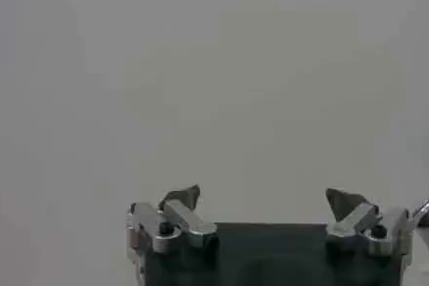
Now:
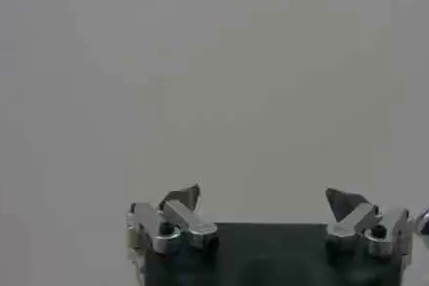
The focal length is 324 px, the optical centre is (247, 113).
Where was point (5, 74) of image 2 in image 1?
[10, 78]
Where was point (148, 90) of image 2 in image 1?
[150, 91]
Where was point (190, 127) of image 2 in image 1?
[192, 127]
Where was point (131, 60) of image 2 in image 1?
[133, 62]
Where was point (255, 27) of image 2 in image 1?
[254, 28]
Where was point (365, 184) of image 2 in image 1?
[364, 180]
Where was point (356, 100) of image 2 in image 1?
[353, 98]
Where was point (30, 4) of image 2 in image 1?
[33, 8]
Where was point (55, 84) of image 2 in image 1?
[59, 87]
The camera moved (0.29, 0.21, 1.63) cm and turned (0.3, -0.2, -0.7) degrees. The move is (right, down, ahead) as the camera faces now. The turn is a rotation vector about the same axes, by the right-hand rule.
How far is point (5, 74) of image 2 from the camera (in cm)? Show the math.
Match in image 1: (10, 78)
Lens distortion: small
Without the rotation = (10, 78) rotated by (-0.3, 0.2, 0.7) degrees = (12, 77)
Parallax in x = 12 - 5 = 7 px, too small to triangulate
Depth ~ 70.3 cm
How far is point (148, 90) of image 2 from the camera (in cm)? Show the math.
Match in image 1: (150, 91)
Lens distortion: small
Without the rotation = (150, 91) rotated by (-0.3, 0.2, 0.7) degrees = (152, 92)
Parallax in x = 152 - 148 = 4 px, too small to triangulate
Depth ~ 71.6 cm
